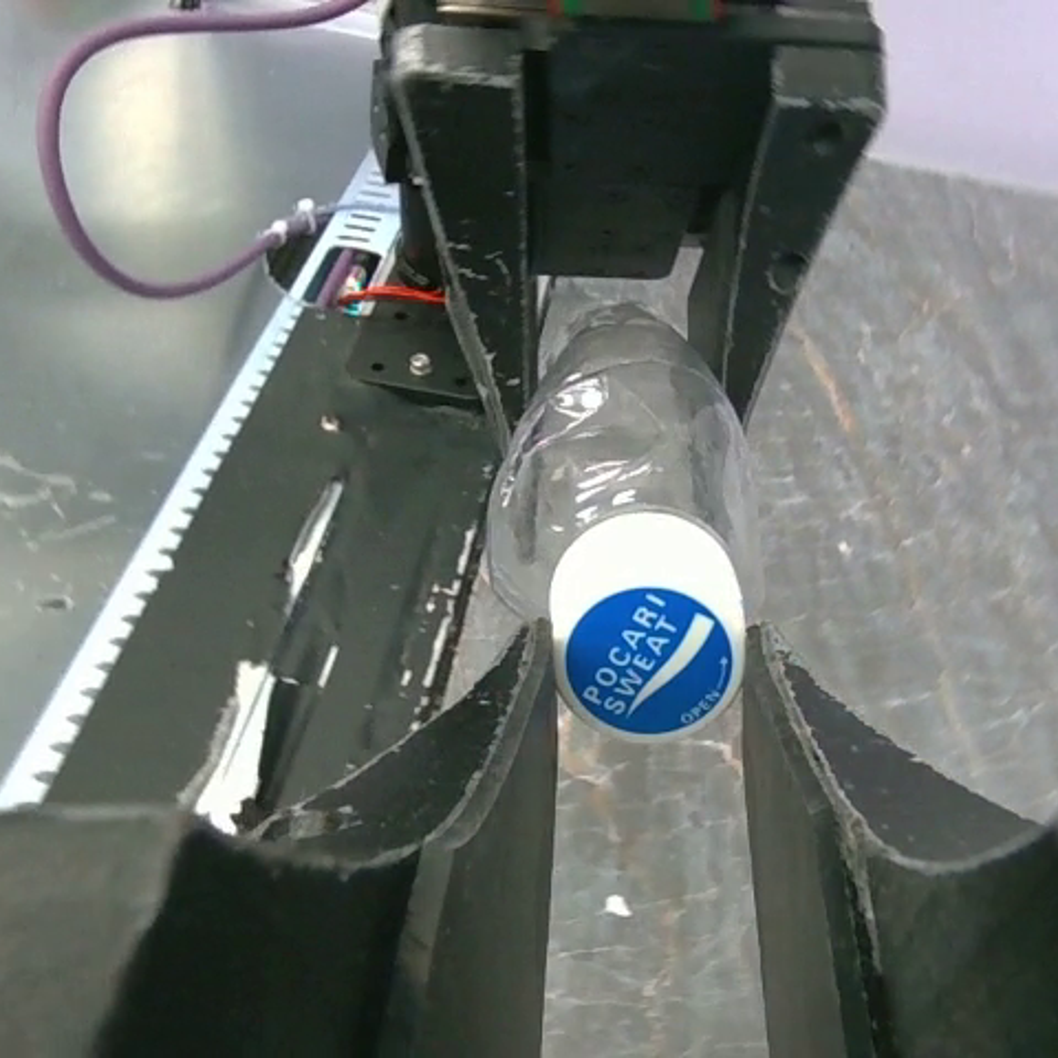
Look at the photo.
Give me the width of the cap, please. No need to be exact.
3 cm
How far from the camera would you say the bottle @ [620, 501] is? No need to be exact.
16 cm
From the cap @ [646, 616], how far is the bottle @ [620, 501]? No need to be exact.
3 cm
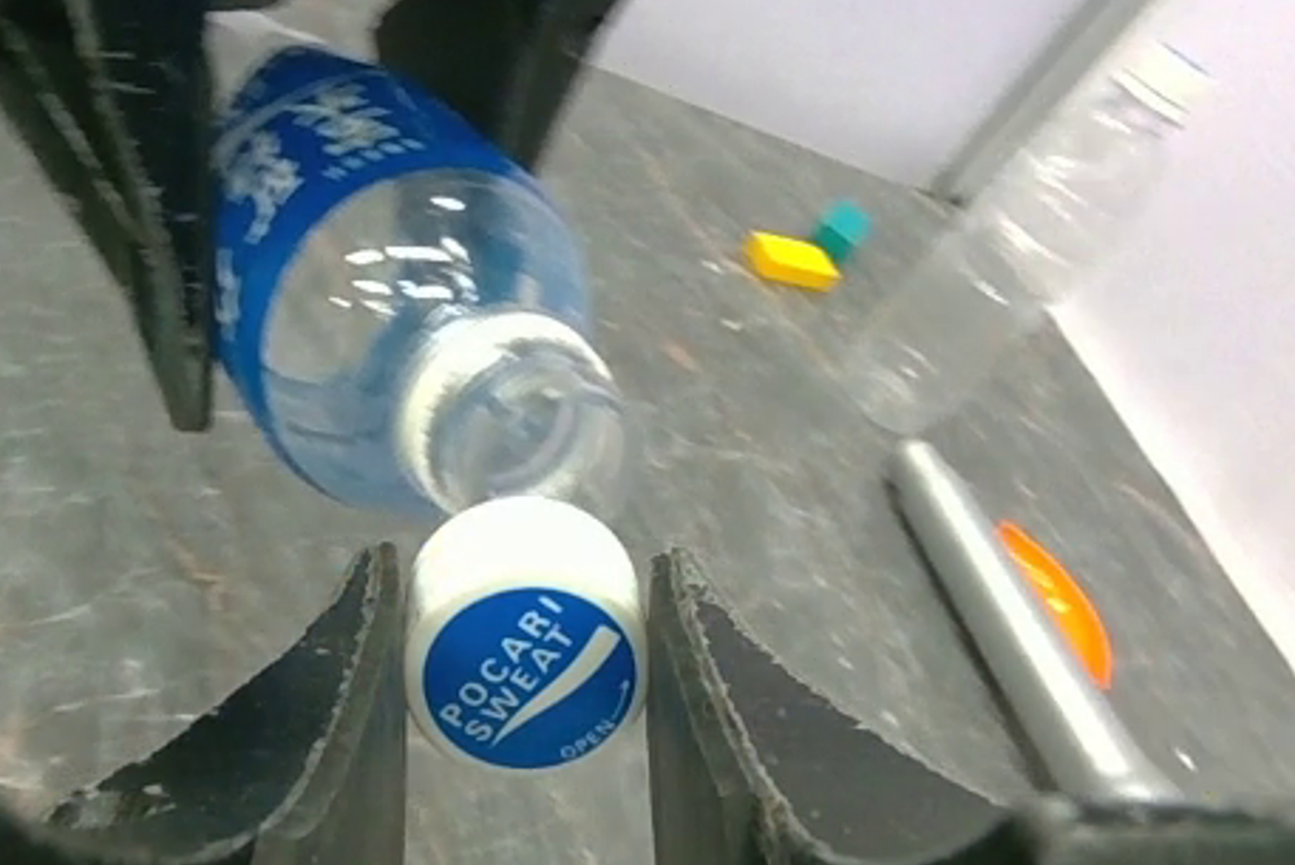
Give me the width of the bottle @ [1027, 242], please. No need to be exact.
6 cm
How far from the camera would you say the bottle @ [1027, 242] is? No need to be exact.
55 cm
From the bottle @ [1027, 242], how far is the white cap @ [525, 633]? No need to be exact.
49 cm
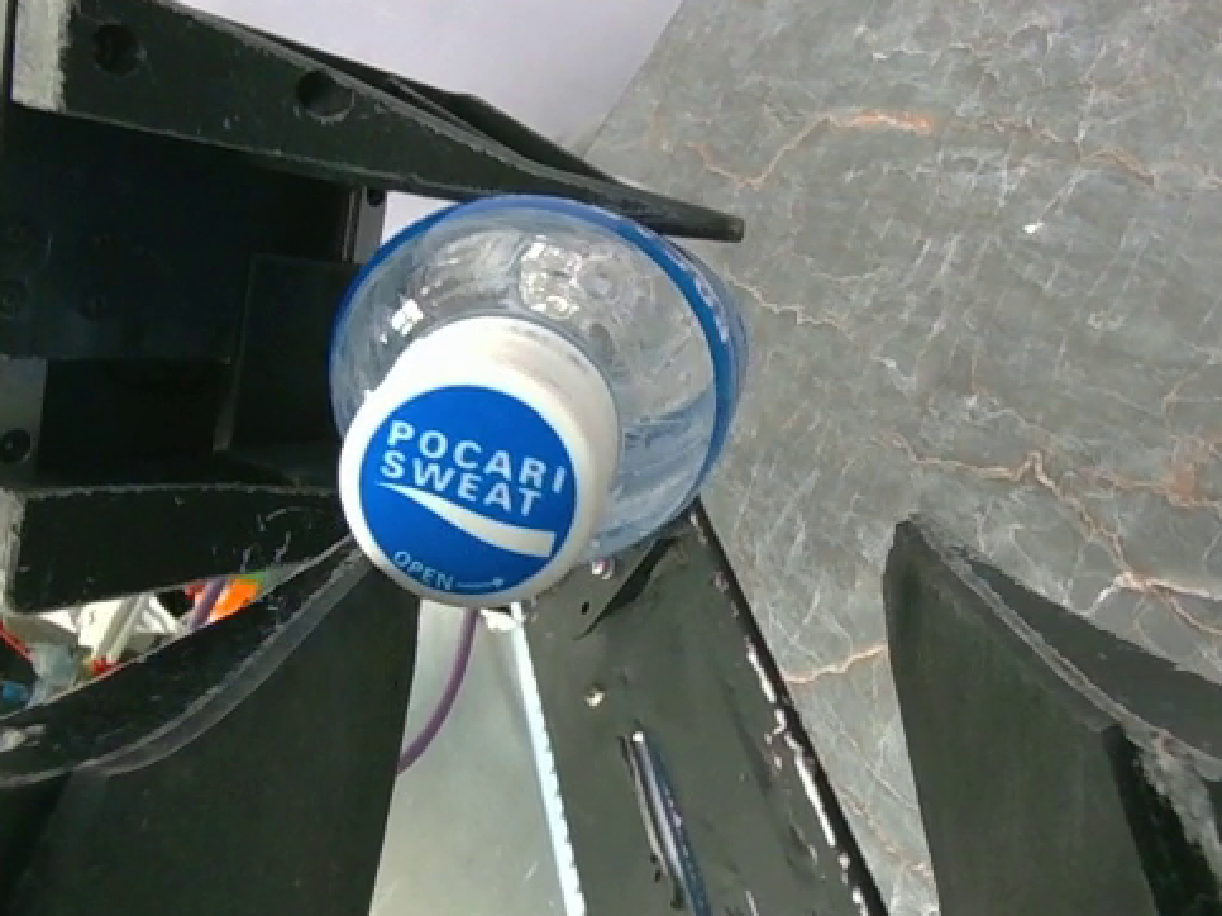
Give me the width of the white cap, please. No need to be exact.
3 cm
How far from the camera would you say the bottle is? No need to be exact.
13 cm
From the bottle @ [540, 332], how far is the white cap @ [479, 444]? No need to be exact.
2 cm
